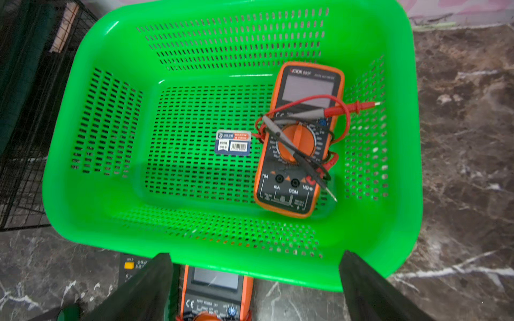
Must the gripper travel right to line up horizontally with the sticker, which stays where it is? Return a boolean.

false

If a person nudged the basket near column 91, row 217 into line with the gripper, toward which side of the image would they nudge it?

right

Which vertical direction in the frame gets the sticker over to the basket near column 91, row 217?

down

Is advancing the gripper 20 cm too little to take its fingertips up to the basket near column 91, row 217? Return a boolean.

false

